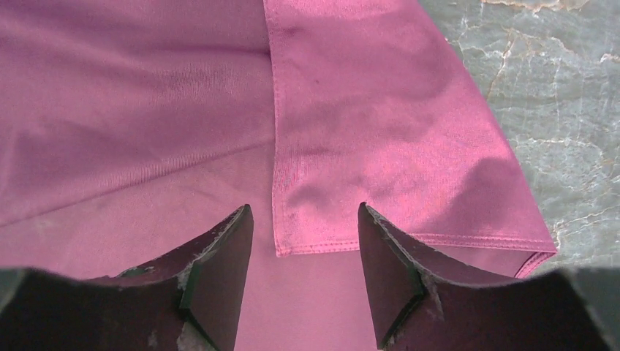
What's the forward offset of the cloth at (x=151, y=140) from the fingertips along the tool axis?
~1.8 inches
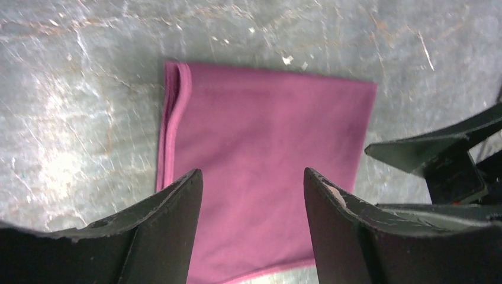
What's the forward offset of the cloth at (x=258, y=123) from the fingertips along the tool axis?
~3.8 inches
